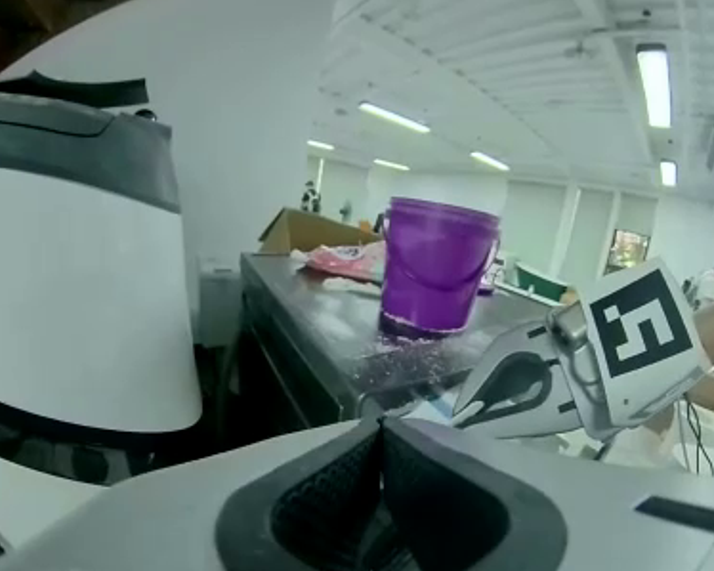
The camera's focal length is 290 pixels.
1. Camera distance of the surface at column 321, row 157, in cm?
approx. 597.7 cm
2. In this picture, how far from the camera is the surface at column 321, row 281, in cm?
approx. 52.4 cm
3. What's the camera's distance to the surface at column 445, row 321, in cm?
approx. 37.7 cm
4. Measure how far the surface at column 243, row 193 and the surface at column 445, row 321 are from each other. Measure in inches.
approx. 52.5 in
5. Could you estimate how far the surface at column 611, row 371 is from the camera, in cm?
approx. 13.2 cm
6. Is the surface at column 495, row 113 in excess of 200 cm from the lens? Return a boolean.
true
